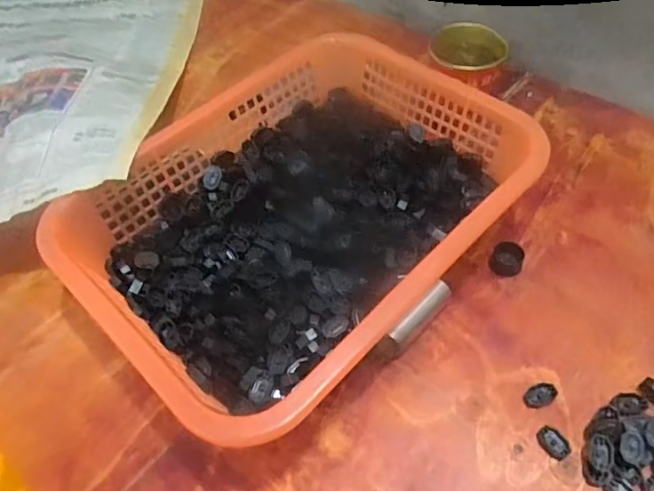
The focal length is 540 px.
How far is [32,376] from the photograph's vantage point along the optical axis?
416 millimetres

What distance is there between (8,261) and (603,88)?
0.594 m

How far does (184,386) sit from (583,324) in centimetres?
29.7

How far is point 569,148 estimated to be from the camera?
51.5 centimetres

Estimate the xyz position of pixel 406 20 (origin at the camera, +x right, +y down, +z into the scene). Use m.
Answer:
(0.097, -0.275, 0.656)

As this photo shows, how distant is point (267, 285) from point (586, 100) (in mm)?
399

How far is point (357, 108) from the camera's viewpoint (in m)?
0.512

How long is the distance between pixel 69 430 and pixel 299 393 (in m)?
0.193

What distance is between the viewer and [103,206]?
16.53 inches

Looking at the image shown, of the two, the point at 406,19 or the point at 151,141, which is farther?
the point at 406,19

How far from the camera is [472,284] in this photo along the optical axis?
1.439 feet

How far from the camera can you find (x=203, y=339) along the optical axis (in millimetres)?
374

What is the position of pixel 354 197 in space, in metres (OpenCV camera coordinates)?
(0.023, -0.040, 0.453)

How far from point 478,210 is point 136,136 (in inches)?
10.97

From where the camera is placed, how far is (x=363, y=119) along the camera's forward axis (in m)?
0.501

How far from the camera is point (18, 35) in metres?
0.670

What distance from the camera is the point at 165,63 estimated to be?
608 millimetres

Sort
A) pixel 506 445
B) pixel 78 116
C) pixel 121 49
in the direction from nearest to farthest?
1. pixel 506 445
2. pixel 78 116
3. pixel 121 49

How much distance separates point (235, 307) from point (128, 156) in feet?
0.464

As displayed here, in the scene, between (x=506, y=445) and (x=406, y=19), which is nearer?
(x=506, y=445)

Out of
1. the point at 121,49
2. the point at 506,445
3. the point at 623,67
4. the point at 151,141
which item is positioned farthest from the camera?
the point at 121,49

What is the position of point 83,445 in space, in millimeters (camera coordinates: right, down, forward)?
(-173, 142, 381)

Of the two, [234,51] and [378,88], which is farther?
[234,51]
